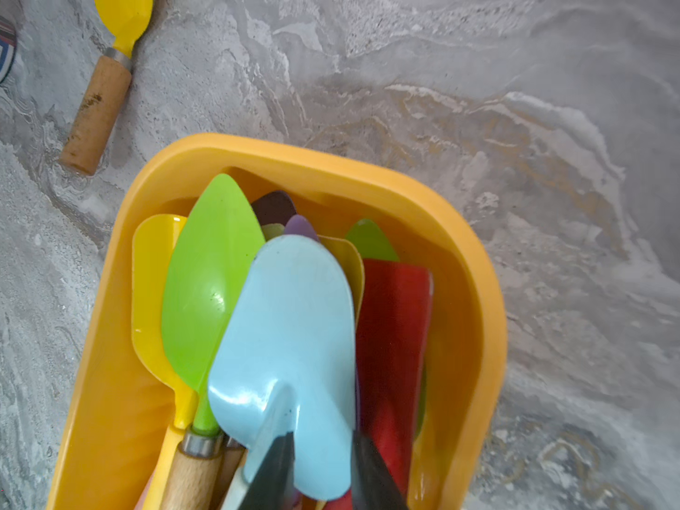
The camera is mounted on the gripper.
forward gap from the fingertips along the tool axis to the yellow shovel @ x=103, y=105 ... 18.8 centimetres
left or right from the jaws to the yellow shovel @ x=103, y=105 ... left
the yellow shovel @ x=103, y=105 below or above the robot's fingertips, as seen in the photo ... above
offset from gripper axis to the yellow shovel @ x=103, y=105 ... left 16.3 centimetres and up 9.0 centimetres
